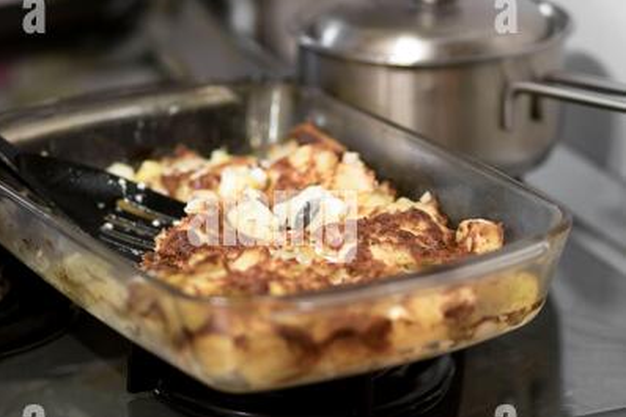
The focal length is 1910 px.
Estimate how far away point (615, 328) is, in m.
1.302
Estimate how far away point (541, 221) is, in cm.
117.9
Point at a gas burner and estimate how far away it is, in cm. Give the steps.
Pixel: (304, 402)
Endpoints: (128, 386), (442, 398)
Apparent span = √((442 − 128)² + (398 − 386)²) = 314 px
Physical span ≈ 19.4 cm
Distance from the camera = focal length × physical span / apparent span = 1910 × 19.4 / 314 = 118.0 cm
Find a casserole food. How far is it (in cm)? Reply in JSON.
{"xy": [263, 318], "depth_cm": 106.1}
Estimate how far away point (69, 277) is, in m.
1.179
